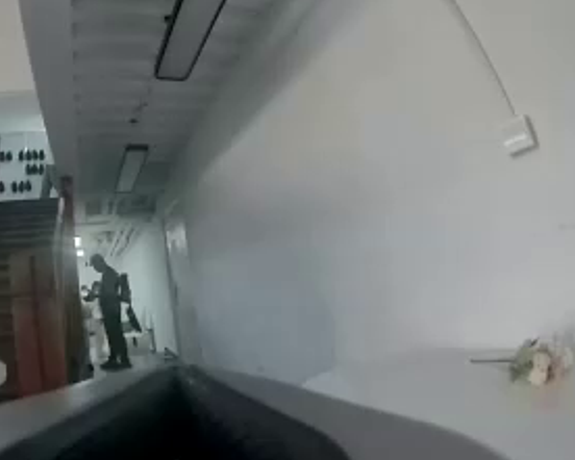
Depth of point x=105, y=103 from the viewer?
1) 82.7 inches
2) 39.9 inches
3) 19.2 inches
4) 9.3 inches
1) 82.7 inches
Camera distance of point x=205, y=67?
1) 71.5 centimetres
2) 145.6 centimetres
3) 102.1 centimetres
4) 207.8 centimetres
4) 207.8 centimetres
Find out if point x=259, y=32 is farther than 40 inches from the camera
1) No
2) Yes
2) Yes
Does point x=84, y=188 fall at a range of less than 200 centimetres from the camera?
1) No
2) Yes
1) No
